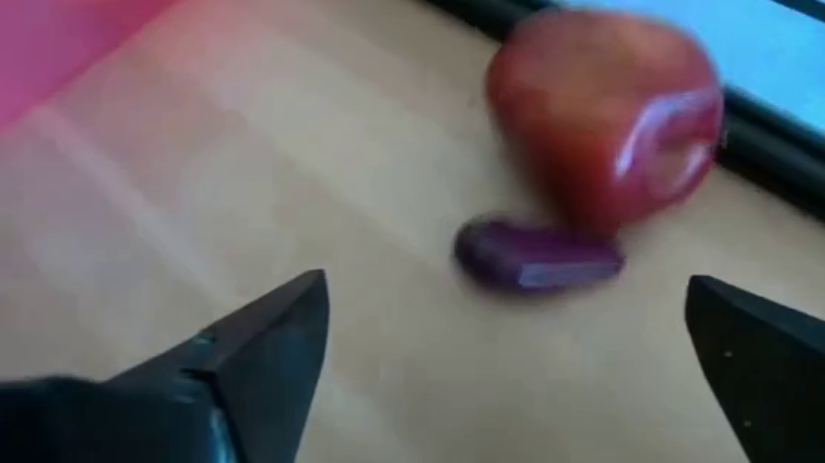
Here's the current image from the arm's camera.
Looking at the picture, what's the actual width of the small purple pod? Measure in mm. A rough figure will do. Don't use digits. twenty-four millimetres
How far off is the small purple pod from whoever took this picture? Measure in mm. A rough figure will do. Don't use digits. one hundred fifty-six millimetres
